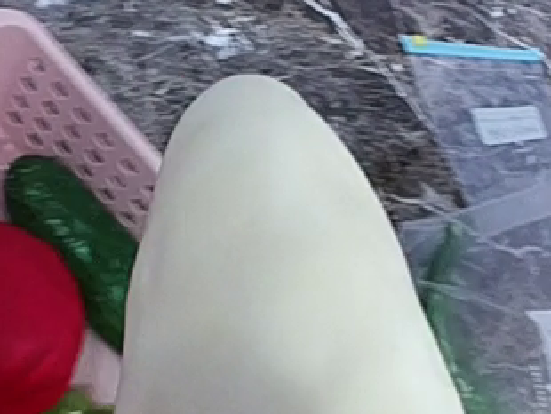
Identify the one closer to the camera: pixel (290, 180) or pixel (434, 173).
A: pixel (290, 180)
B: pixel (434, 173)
A
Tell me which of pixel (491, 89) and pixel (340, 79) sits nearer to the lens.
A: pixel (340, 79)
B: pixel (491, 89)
A
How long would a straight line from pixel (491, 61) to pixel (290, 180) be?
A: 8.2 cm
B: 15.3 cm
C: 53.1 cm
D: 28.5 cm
C
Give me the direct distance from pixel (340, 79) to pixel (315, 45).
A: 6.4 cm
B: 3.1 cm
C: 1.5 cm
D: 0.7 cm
B
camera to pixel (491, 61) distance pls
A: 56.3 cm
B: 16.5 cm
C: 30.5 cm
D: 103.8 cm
A
